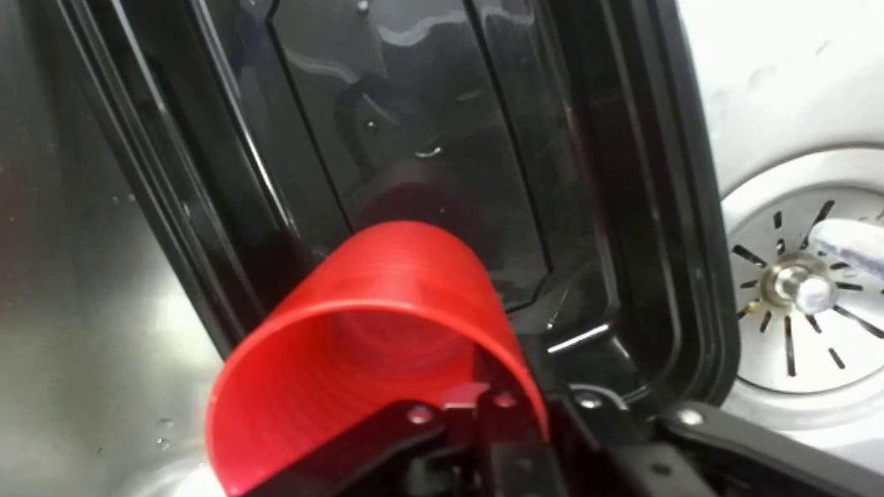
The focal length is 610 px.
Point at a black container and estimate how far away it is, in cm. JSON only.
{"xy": [311, 119], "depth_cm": 20.7}
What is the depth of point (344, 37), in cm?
19.6
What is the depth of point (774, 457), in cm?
10.8
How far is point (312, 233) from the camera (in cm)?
22.3
